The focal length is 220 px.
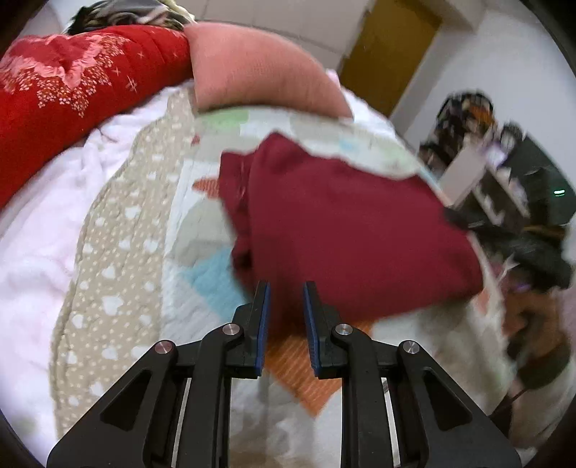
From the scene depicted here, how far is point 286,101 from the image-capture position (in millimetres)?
419

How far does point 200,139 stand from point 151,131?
81mm

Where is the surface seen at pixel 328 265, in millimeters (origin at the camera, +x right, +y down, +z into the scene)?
(35, 23, 174)

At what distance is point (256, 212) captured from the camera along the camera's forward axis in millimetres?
181

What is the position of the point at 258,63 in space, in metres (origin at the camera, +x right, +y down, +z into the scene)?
(-0.050, -0.330, 0.328)

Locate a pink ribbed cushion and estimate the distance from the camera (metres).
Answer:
[259, 68], 0.331 metres

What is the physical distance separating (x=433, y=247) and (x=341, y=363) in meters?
0.244

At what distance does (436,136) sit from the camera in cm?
169.6

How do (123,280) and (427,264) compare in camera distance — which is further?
(427,264)

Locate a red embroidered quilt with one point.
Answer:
(72, 83)

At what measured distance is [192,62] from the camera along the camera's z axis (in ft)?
1.195

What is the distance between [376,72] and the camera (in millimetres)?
2065

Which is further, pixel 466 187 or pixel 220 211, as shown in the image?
pixel 466 187

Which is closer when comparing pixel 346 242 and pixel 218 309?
pixel 218 309

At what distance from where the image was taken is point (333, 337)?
0.074m

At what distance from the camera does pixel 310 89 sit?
1.366ft

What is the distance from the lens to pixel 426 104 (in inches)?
79.10

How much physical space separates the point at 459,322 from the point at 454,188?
64.43 inches

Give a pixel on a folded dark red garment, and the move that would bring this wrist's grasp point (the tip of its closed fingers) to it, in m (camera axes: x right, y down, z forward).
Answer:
[345,230], offset (0.058, -0.040, 0.077)

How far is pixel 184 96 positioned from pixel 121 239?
35.8cm
